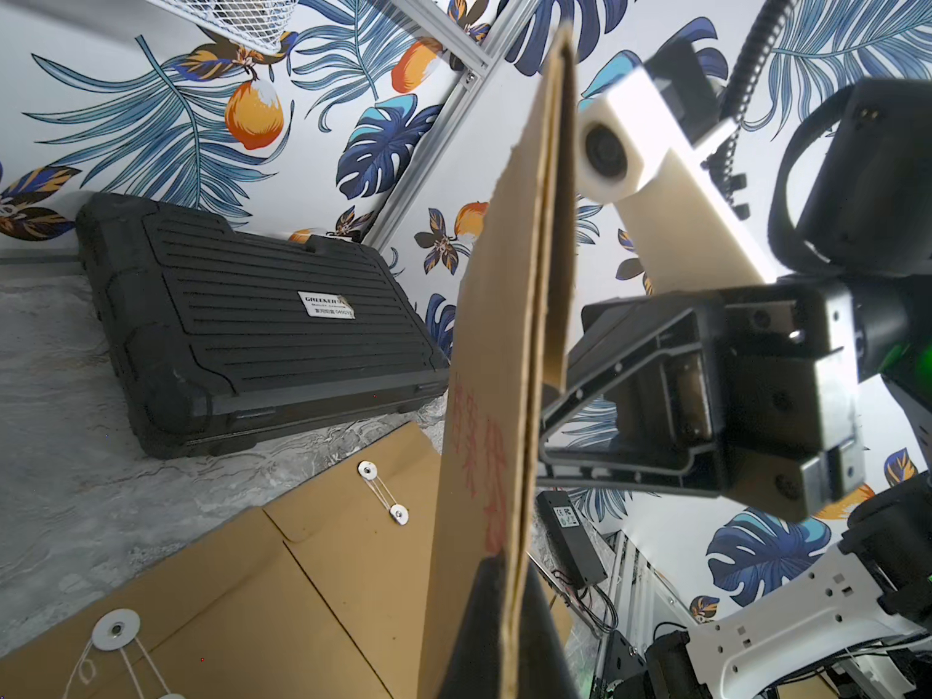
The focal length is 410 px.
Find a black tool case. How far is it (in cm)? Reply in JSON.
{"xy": [267, 336], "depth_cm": 43.8}
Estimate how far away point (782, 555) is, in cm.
70.5
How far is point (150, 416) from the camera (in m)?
0.343
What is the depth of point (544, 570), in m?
0.597
